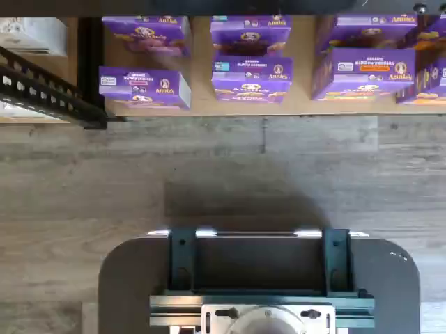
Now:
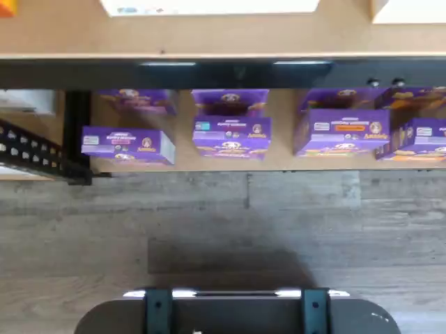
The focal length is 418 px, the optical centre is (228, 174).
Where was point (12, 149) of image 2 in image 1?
[31, 88]
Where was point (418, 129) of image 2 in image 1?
[444, 69]
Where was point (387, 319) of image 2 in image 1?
[405, 258]
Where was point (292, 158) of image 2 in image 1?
[310, 102]
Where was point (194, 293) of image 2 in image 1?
[215, 233]
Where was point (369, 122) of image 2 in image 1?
[394, 62]
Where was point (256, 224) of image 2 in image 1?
[271, 169]
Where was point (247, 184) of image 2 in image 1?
[262, 129]
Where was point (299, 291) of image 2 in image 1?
[319, 232]
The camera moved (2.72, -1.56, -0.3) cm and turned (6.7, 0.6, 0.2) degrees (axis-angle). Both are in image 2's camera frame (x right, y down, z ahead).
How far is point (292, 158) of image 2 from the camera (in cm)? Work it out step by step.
Match in image 1: (310, 102)
Lens distortion: small
Without the rotation = (310, 102) rotated by (-6.7, -0.6, -0.2) degrees = (304, 151)
Disparity in x = 304 - 292 = 12 px
Pixels from centre = 304 - 228 = 76 px
Depth = (focal length * move right - pixels from centre * move ahead) / disparity = (418 * 2.72 - 76 * (-0.3)) / 12 = (1136.96 - (-22.8)) / 12 = 1159.76 / 12 = 96.6 cm
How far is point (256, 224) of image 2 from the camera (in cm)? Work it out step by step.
Match in image 1: (271, 169)
Lens distortion: small
Without the rotation = (271, 169) rotated by (-6.7, -0.6, -0.2) degrees = (267, 218)
Disparity in x = 267 - 256 = 11 px
Pixels from centre = 267 - 228 = 39 px
Depth = (focal length * move right - pixels from centre * move ahead) / disparity = (418 * 2.72 - 39 * (-0.3)) / 11 = (1136.96 - (-11.7)) / 11 = 1148.66 / 11 = 104.4 cm
